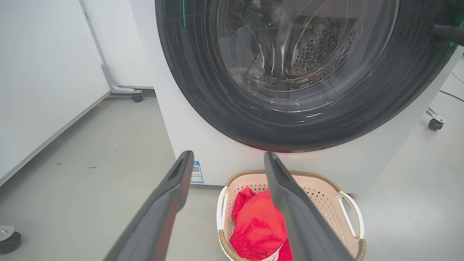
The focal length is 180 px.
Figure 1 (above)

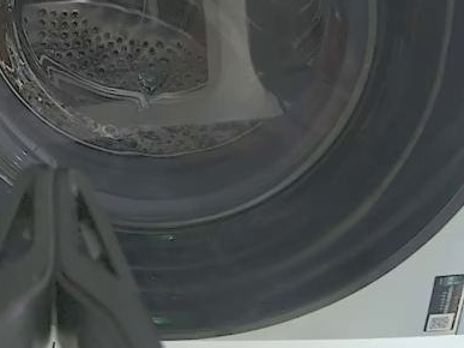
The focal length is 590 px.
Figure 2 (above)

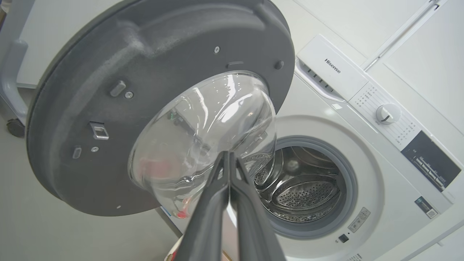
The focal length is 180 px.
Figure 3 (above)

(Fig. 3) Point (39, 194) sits 17 in from the camera.
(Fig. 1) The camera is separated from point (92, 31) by 34 in.
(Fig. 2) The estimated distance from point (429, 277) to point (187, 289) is 8 in.
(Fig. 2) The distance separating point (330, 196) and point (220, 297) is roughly 4 in.
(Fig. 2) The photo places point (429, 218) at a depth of 18 in.
